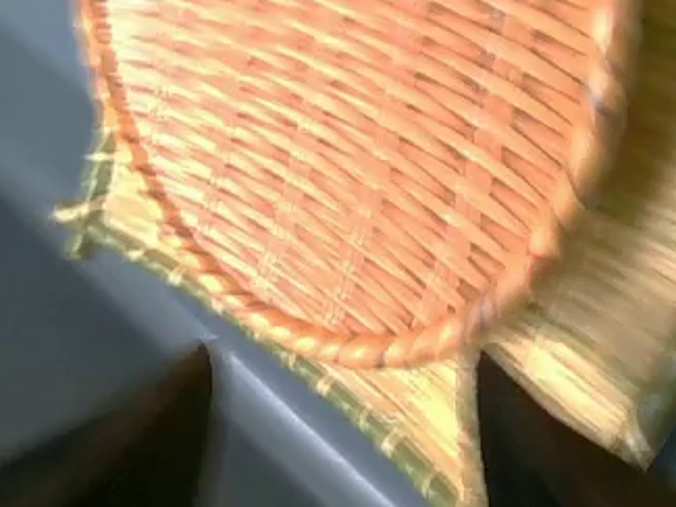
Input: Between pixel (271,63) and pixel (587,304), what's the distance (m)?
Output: 0.090
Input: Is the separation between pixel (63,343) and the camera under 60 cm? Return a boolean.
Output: true
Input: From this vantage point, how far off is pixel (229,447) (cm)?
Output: 28.5
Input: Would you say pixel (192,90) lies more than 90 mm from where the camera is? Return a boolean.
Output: true
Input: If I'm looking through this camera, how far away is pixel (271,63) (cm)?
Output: 19.1
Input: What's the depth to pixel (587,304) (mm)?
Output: 162
